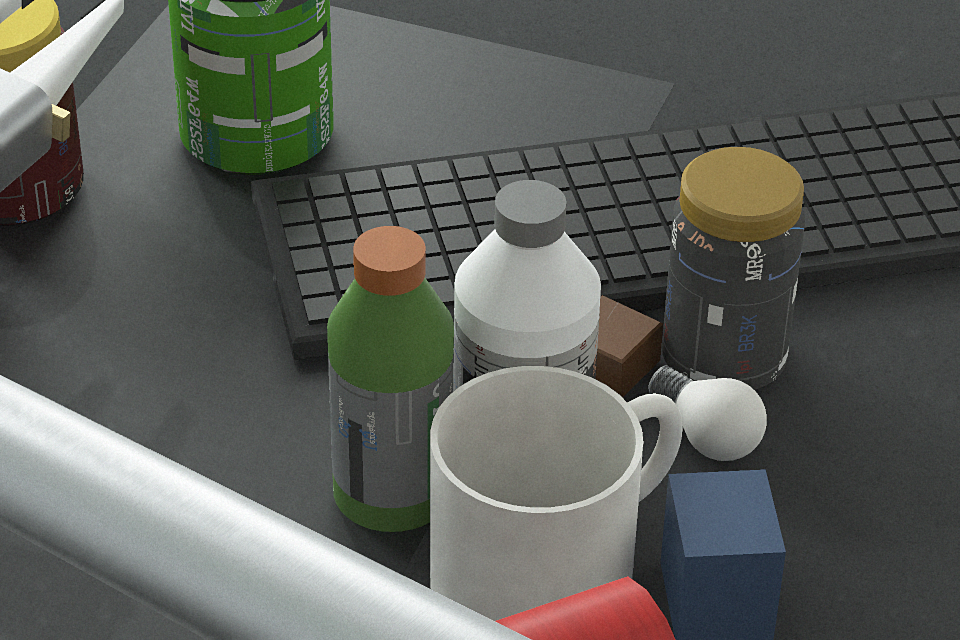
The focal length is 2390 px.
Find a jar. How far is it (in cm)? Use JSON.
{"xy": [733, 267], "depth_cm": 107.8}
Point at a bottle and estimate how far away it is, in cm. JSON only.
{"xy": [387, 381], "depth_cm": 100.4}
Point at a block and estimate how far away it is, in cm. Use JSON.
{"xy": [722, 556], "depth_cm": 98.1}
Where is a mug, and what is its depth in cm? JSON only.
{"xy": [534, 464], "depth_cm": 105.4}
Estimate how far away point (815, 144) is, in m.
1.259
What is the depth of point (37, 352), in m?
1.151
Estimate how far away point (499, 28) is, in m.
1.368
